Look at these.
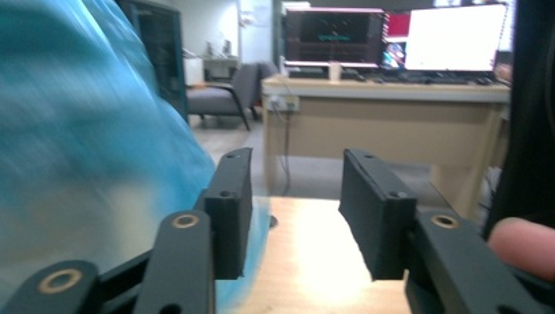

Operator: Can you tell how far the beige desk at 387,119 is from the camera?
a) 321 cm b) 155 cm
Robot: b
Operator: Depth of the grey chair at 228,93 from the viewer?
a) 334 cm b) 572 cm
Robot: a
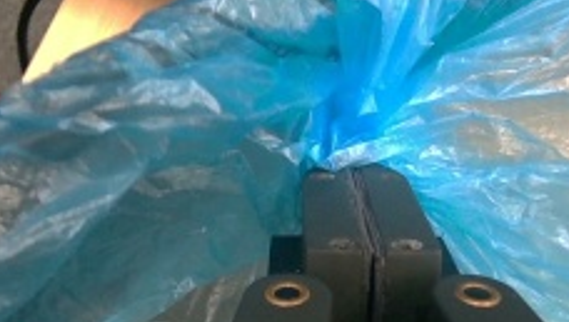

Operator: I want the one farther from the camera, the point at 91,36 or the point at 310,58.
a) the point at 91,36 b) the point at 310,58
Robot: a
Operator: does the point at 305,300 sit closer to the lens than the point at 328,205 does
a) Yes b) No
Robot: a
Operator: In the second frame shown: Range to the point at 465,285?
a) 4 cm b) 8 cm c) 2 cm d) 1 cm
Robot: b
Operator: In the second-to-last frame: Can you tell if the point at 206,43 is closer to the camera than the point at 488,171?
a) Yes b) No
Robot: b
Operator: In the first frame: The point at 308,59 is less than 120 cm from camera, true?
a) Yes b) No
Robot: b
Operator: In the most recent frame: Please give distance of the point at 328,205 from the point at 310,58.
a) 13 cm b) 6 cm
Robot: b
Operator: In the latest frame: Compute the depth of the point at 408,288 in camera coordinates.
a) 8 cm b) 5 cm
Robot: a
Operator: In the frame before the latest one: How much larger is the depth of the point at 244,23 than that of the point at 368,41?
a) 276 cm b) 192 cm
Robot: a
